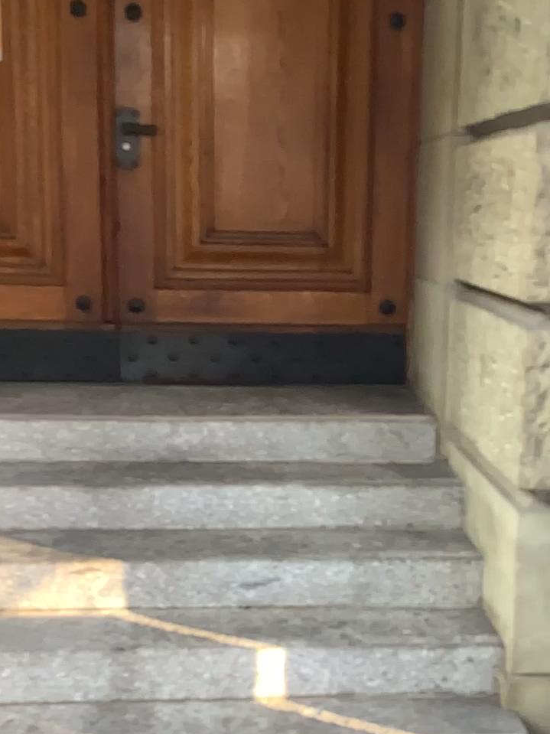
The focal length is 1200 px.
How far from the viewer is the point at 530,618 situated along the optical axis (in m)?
3.32

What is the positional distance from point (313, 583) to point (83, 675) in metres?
0.75

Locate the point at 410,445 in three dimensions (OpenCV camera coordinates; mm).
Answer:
(480, 280, 4230)

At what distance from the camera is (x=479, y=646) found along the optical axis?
346cm

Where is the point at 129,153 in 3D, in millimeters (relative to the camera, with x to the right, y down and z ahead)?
(-564, -828, 4716)

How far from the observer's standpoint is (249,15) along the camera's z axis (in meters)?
4.66

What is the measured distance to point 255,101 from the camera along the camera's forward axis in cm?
470

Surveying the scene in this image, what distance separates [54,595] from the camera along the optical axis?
11.7ft

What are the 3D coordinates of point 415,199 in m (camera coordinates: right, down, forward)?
(0.55, -0.65, 4.68)

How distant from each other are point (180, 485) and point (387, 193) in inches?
60.1

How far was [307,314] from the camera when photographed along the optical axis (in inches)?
191

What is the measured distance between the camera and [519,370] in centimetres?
328

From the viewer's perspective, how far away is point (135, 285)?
4796 mm

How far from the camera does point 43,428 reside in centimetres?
430
